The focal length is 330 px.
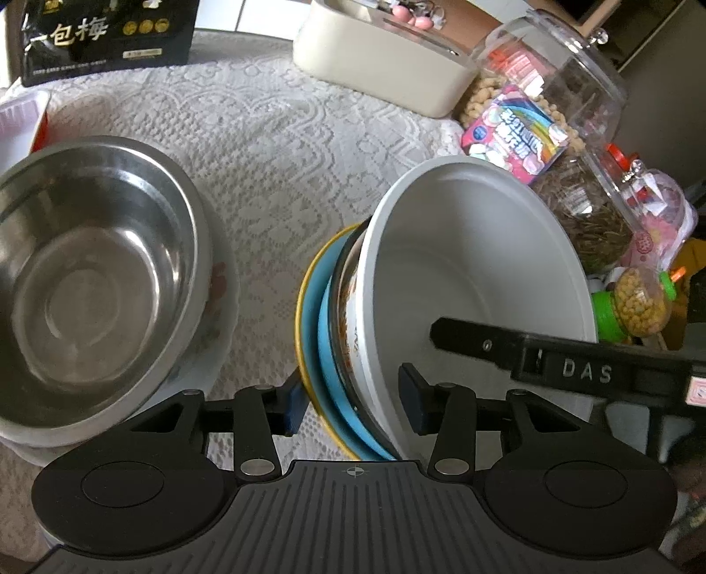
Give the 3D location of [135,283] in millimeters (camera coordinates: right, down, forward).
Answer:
(-135, -5, 170)

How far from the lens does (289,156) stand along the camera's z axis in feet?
0.920

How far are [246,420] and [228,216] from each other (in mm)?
187

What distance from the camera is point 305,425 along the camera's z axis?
186 mm

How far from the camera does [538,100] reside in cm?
37.3

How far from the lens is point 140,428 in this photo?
68mm

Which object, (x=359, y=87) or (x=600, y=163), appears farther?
(x=359, y=87)

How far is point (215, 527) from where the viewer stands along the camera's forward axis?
42 mm

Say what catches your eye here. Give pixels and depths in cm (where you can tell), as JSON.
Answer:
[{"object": "black snack bag", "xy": [106, 35]}, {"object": "flowered white plate", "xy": [219, 308], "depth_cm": 15.8}, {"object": "yellow-rimmed plate", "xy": [304, 308]}, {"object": "pink marshmallow bag", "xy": [512, 133], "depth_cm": 36.2}, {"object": "cream box", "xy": [384, 56], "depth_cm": 33.1}, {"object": "lace cloth", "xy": [265, 145]}]

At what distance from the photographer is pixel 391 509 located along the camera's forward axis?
0.049 metres

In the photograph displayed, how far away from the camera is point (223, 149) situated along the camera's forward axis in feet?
0.830

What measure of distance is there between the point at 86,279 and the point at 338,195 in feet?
0.698

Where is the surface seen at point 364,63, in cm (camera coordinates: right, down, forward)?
(1.2, -28.6, 34.2)

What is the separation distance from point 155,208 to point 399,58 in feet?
1.119

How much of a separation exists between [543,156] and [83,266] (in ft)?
1.541

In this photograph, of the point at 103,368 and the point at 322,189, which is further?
the point at 322,189

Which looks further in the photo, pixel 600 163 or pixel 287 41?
pixel 287 41

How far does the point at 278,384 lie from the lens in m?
0.191
